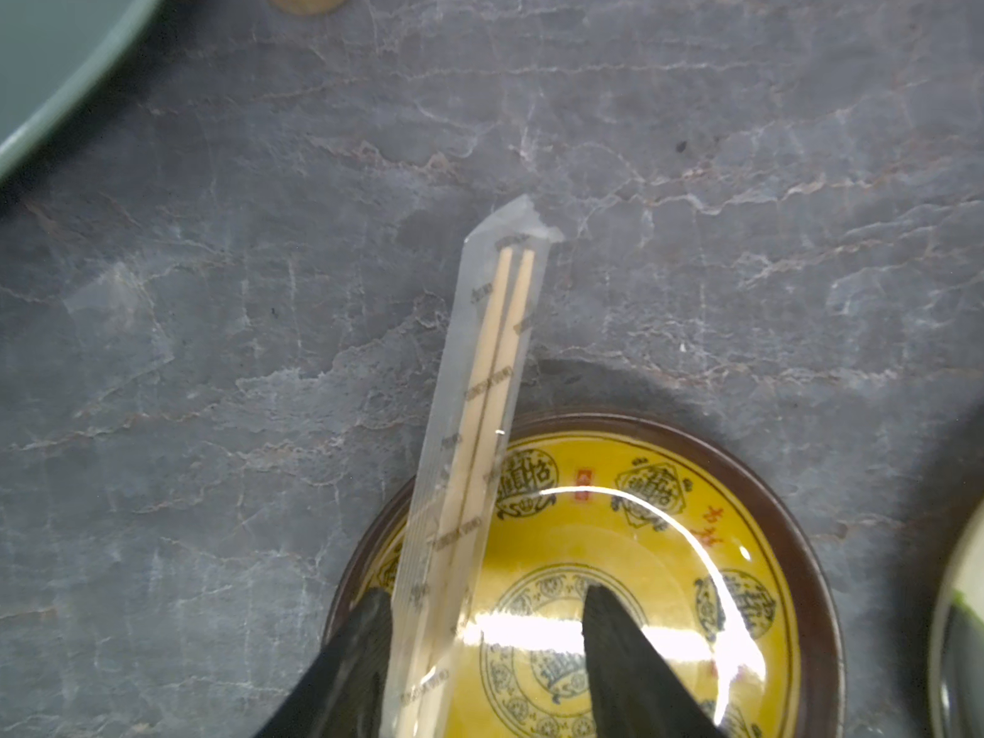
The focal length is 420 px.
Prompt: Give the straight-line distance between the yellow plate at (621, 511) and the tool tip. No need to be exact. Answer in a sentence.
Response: From the fingertips, the distance to the yellow plate comes to 58 millimetres.

